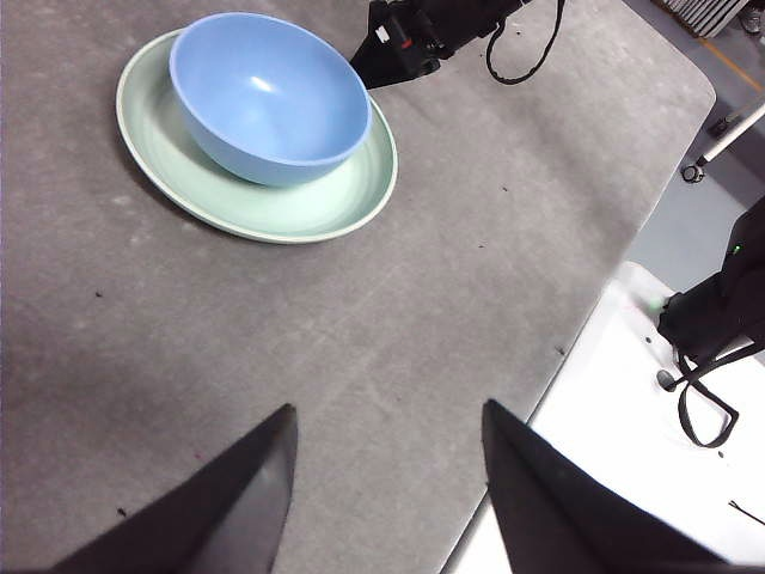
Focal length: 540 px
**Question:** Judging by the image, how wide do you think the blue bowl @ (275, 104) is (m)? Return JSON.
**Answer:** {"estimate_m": 0.133}

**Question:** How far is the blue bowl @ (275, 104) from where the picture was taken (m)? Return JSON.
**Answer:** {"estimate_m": 0.431}

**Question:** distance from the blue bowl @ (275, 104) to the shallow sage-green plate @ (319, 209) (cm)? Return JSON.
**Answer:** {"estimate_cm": 9.8}

